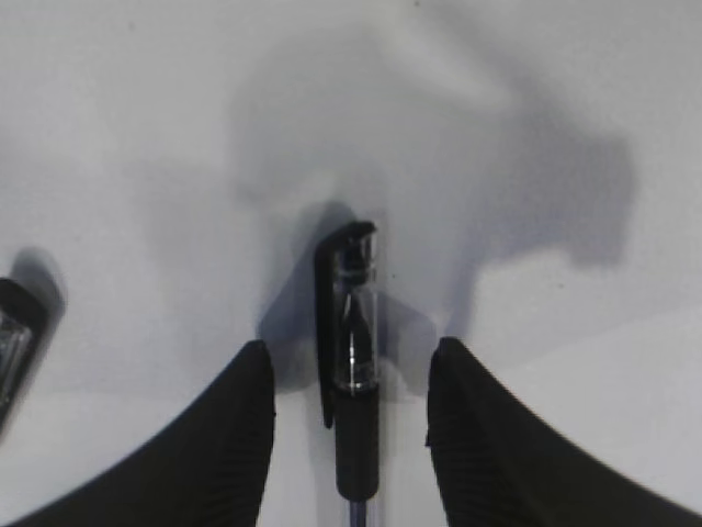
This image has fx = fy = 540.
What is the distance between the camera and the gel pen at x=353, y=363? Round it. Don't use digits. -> eleven centimetres
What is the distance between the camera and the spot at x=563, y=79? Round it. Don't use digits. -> ten centimetres
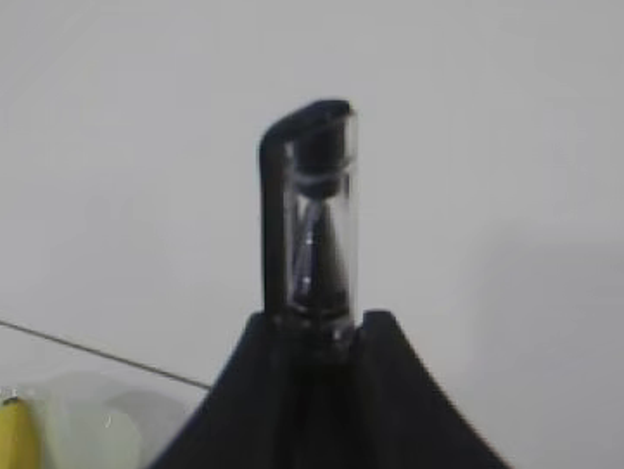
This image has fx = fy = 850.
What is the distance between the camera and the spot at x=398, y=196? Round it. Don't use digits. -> fifty-one centimetres
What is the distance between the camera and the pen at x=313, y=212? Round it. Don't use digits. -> eleven centimetres
